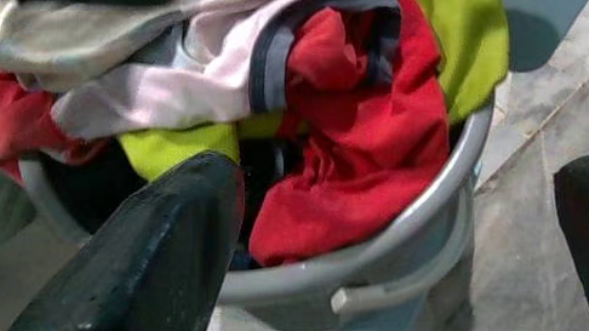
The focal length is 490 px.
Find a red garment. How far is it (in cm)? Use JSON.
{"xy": [376, 149], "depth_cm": 29.3}
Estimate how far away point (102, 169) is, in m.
0.296
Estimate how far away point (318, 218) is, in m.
0.271
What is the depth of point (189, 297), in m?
0.075
